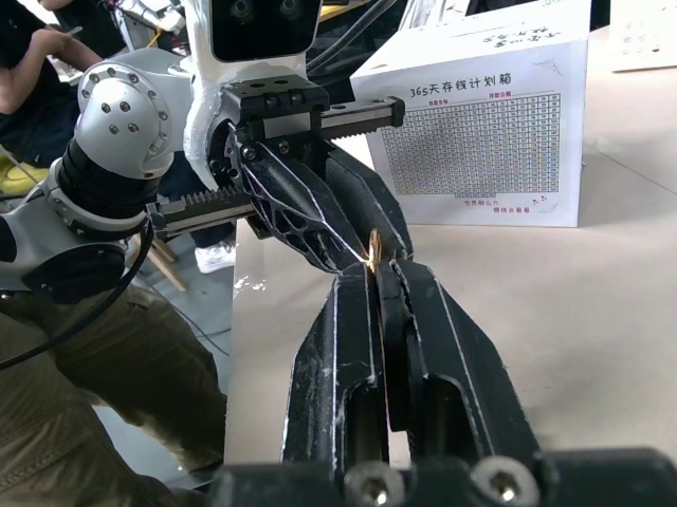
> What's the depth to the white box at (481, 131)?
302 mm
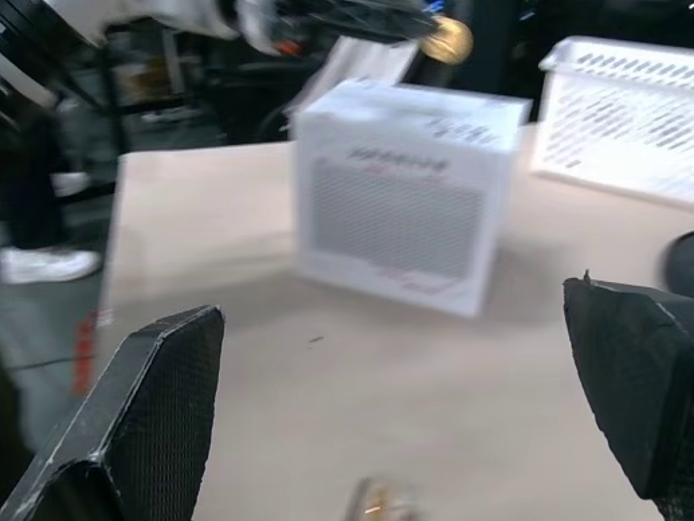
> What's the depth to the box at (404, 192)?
388 mm
